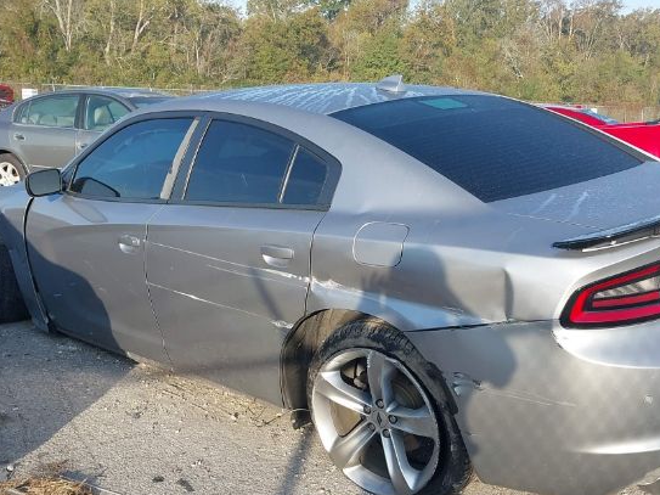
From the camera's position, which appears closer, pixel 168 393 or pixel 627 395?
pixel 627 395

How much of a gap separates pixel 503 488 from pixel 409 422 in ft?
1.53

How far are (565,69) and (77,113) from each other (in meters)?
38.7

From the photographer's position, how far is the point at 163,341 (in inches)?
165

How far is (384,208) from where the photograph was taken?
3.28 metres

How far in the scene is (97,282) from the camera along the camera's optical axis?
4.53 metres

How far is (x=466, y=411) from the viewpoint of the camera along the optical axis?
9.61 feet

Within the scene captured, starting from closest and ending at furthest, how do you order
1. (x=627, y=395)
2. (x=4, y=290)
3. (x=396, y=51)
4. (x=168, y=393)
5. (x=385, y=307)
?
(x=627, y=395) → (x=385, y=307) → (x=168, y=393) → (x=4, y=290) → (x=396, y=51)

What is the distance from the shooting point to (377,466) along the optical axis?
3473mm

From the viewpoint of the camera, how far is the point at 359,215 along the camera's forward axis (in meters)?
3.33

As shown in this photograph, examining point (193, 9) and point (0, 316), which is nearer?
point (0, 316)

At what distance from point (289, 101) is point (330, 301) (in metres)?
1.12

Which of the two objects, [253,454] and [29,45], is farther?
[29,45]

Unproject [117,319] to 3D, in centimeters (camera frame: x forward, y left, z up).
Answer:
(445, 109, -37)

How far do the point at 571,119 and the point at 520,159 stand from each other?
101 cm

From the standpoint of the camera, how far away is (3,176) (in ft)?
37.7

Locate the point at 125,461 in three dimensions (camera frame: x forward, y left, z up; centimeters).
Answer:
(372, 88, -92)

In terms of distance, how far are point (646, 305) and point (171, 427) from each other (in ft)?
7.65

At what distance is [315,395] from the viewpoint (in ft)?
11.5

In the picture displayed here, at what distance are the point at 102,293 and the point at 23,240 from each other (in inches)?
35.2

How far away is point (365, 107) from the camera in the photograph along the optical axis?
386 centimetres

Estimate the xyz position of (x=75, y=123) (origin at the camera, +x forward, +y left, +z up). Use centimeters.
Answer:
(1110, 321, 157)

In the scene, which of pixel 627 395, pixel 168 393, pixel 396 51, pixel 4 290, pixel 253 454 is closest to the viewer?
pixel 627 395
